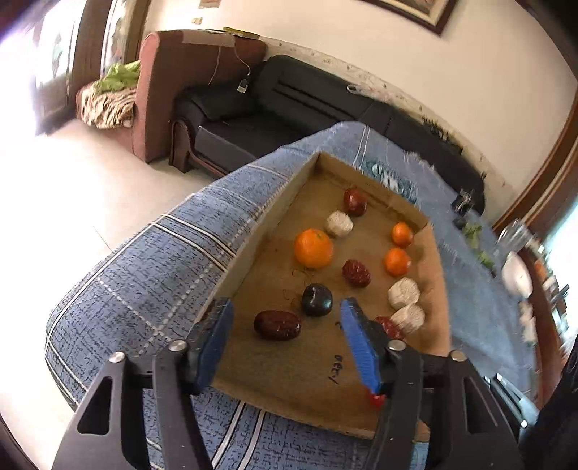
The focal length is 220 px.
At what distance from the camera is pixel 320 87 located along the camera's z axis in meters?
1.179

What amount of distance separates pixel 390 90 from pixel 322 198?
4.934ft

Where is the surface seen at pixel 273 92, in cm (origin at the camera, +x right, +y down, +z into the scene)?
(-9.9, -102.4, 126.2)

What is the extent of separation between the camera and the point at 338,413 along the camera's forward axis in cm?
12.5

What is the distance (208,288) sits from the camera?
0.155 m

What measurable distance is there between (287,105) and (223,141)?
557 millimetres

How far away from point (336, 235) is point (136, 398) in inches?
8.70

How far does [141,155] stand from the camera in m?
1.200

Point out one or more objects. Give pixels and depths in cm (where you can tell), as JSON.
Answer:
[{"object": "dark plum", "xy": [317, 299], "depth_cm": 16.1}, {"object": "dark red date", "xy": [277, 325], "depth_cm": 14.2}, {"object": "shallow cardboard tray", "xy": [253, 250], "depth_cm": 17.0}, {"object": "brown armchair", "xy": [188, 72], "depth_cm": 93.7}, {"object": "black sofa", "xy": [289, 109], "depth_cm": 126.7}, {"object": "white bowl", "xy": [517, 277]}]

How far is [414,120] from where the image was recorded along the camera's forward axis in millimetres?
1106

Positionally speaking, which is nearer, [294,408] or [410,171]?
[294,408]

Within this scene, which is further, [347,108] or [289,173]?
[347,108]

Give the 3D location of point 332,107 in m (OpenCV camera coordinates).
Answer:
(0.288, -0.863, 1.211)

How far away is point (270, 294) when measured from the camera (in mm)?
171

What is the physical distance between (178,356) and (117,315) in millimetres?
84

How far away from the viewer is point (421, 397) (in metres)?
0.047

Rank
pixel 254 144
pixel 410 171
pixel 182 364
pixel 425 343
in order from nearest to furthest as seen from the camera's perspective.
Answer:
pixel 182 364, pixel 425 343, pixel 410 171, pixel 254 144

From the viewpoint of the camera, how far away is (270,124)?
1.288m
